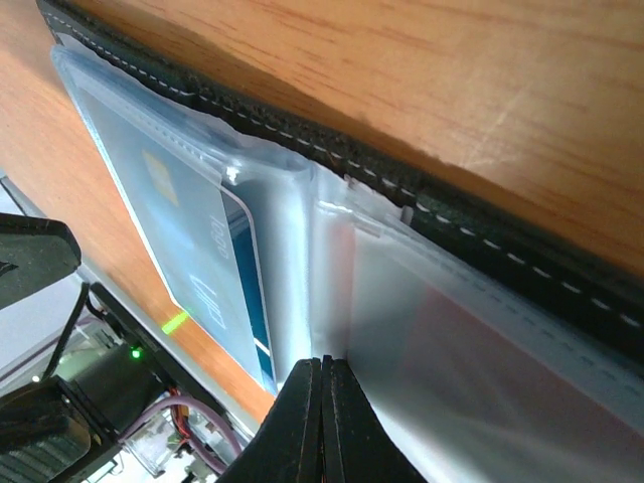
The estimated depth of the spot at <258, 357> from the camera is eleven centimetres.
Going straight from the spot at <286, 211> to the spot at <18, 291> covers ten centimetres.
Seen from the camera, the spot at <396, 309> lies at a depth of six centimetres.
Going straight from the spot at <396, 309> to the spot at <258, 357> covers six centimetres.
The Euclidean distance from the spot at <328, 276> to the spot at <378, 381> measures three centimetres.
In this image, the depth of the spot at <286, 211> is roughly six centimetres.
